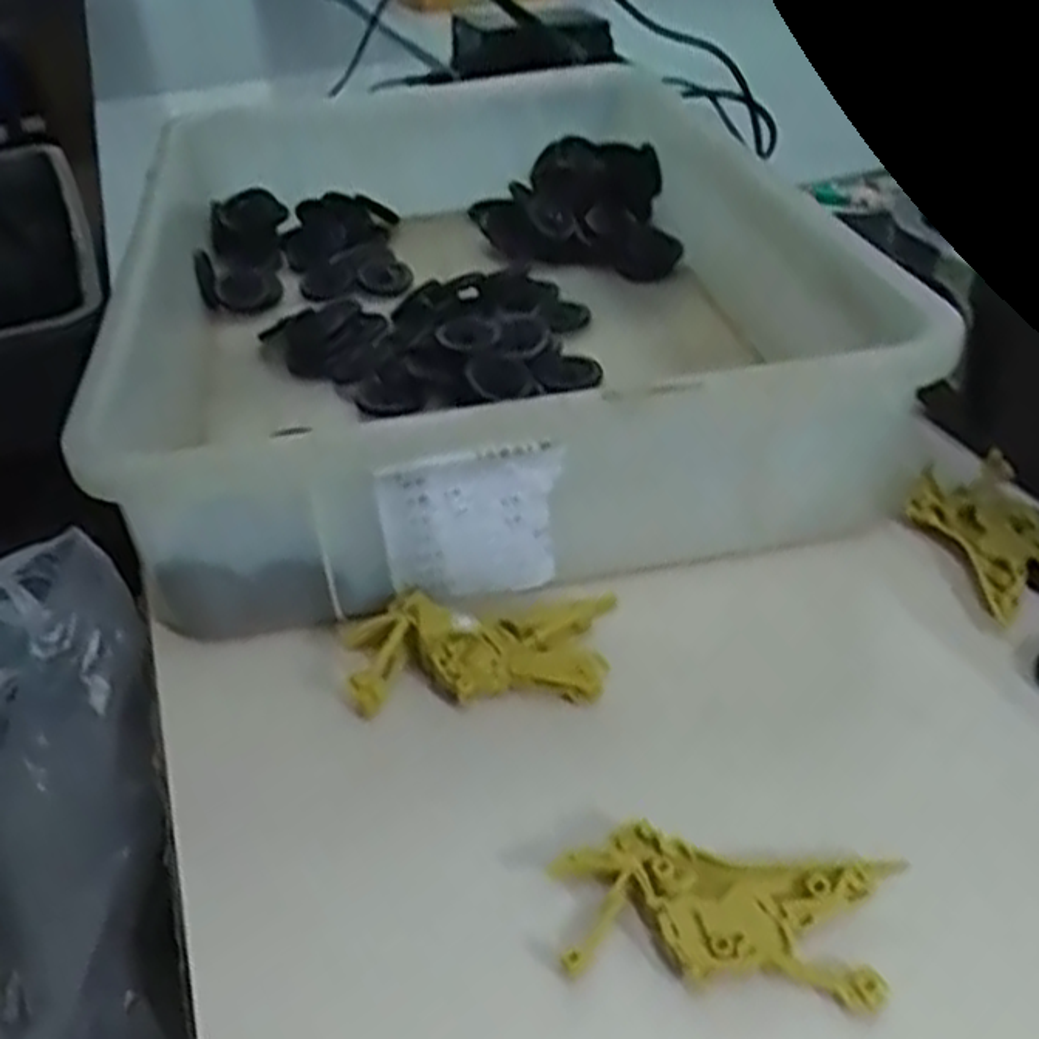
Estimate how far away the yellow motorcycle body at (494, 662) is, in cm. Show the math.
Edge pixels: (341, 627), (615, 606)
Actual span ~ 10.7 cm
Apparent span = sqrt((615 - 341)**2 + (627 - 606)**2) = 275 px
Focal length ~ 1080 px
Depth = focal length * actual span / apparent span = 1080 * 10.7 / 275 = 42.0 cm
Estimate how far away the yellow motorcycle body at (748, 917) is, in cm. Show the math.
Edge pixels: (558, 856), (871, 895)
Actual span ~ 9.6 cm
Apparent span = sqrt((871 - 558)**2 + (895 - 856)**2) = 315 px
Depth = focal length * actual span / apparent span = 1080 * 9.6 / 315 = 32.9 cm
